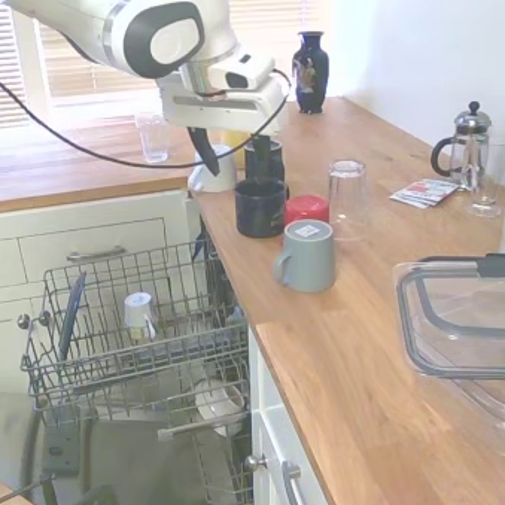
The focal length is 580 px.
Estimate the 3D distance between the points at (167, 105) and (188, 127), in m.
0.047
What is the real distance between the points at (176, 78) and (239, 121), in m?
0.116
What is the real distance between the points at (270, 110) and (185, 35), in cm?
15.6
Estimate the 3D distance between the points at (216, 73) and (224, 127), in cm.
10.1
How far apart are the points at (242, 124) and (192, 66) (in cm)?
11.1
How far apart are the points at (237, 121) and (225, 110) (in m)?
0.022
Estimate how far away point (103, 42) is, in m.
0.711
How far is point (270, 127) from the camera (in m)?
0.801
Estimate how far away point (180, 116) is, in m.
0.879
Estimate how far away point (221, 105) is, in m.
0.826
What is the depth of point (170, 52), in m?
0.700
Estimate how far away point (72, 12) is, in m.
0.739
